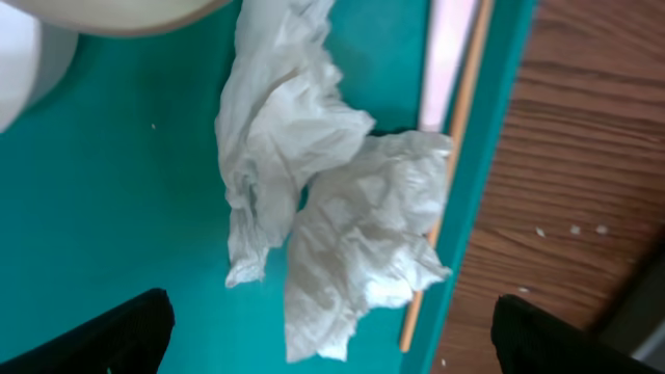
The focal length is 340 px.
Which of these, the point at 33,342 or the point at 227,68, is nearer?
the point at 227,68

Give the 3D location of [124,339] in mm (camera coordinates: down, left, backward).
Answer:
(34, 46, -74)

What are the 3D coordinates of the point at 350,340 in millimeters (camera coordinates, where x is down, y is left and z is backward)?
(109, -12, -241)

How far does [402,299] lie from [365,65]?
0.109m

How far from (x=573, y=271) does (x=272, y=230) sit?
22.7cm

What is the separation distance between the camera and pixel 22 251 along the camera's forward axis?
0.181 meters

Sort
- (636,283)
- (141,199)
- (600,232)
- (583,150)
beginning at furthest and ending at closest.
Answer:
(636,283) → (600,232) → (583,150) → (141,199)

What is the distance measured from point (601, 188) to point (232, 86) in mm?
230

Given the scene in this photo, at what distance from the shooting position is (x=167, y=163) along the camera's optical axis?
0.171m

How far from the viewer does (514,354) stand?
85mm

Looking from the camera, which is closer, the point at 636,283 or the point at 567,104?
the point at 567,104

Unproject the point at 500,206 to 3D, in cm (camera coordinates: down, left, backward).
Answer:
(1.2, -10.4, -21.1)

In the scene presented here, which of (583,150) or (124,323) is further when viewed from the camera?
(583,150)

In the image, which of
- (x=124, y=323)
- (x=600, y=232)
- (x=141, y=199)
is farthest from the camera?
(x=600, y=232)

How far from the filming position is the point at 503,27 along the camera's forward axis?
0.497 ft

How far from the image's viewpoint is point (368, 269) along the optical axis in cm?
14.0

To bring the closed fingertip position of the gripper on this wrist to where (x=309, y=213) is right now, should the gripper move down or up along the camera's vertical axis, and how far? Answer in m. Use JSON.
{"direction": "up", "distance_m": 0.022}

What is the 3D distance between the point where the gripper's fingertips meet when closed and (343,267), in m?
0.044

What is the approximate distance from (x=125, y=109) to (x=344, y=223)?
0.380ft

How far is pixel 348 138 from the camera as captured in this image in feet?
0.472

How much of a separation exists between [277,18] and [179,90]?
2.33 inches

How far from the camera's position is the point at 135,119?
16.0 cm

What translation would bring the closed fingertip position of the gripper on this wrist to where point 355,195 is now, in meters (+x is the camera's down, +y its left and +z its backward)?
(-0.030, -0.011, -0.052)

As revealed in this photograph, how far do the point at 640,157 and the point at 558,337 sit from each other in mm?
206

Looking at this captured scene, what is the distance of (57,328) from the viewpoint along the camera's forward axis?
8.10 inches

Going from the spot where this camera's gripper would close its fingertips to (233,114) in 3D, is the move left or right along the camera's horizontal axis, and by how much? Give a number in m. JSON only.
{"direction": "left", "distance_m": 0.041}

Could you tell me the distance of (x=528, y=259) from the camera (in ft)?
0.763
